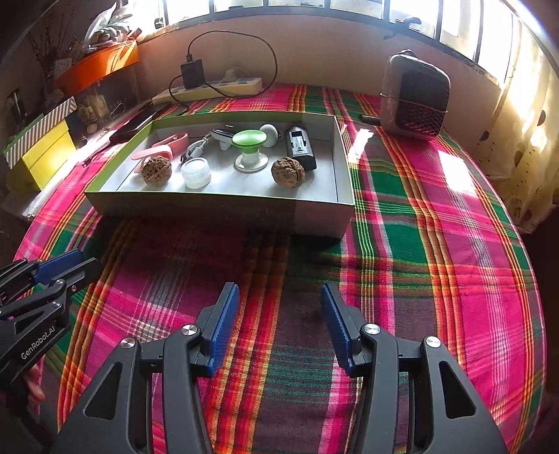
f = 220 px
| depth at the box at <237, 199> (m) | 0.133 |
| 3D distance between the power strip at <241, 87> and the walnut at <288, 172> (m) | 0.318 |
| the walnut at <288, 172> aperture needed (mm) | 28 |
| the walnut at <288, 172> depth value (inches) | 6.6 |
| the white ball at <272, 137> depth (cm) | 21.3 |
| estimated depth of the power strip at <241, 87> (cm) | 35.4 |
